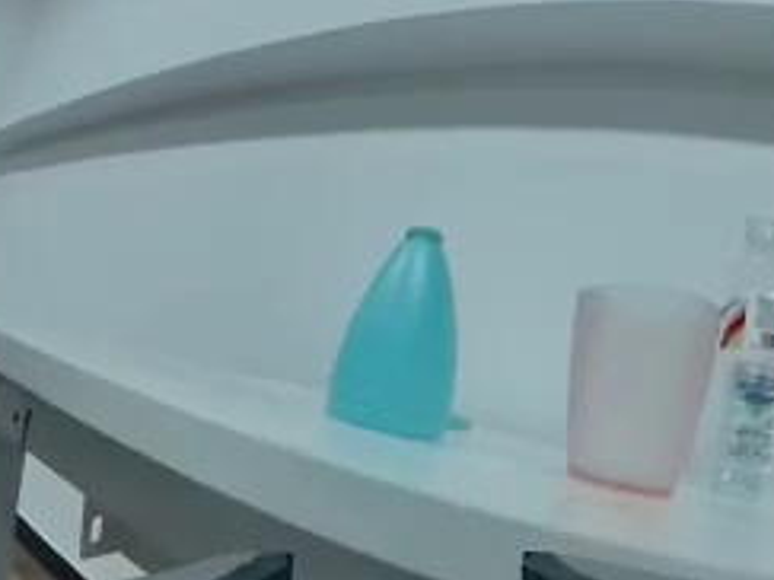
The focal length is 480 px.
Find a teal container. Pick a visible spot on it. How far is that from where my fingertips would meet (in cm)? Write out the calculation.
Where the fingertips would meet: pixel (376, 551), depth ≈ 10.7 cm
Teal container: pixel (396, 364), depth ≈ 29.5 cm
Ahead = object depth − fingertip depth = 29.5 − 10.7 = 18.8 cm
Right of the fingertips ≈ 0.1 cm
Down from the fingertips ≈ -2.8 cm
Distance = √(ahead² + right² + down²) = √(18.8² + 0.1² + (-2.8)²) = 19.0 cm
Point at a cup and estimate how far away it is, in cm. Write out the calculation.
Pixel: (645, 342)
Edges: (570, 380), (706, 397)
Span in the image = √((706 − 570)² + (397 − 380)²) = 137 px
True span ≈ 6.8 cm
Distance from the camera = focal length × true span ÷ span in the image = 480 × 6.8 ÷ 137 = 23.8 cm
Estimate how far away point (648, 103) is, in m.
0.79
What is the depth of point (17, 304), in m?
1.55
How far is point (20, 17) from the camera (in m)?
2.26
